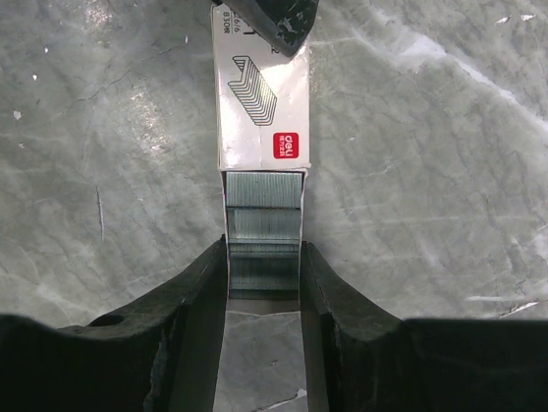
The additional distance from the camera to the surface at (353, 45), beyond the surface at (322, 382), is 7.8 centimeters.
The picture puts the surface at (4, 180) at a depth of 14.7 centimeters.
The surface at (442, 82) has a depth from the camera of 14.1 centimeters.
The 3D distance between the surface at (370, 184) and the surface at (353, 45) comes to 5.1 centimeters.
Measured in 3D, the distance from the surface at (322, 382) to the surface at (81, 279) is 12.7 centimeters.
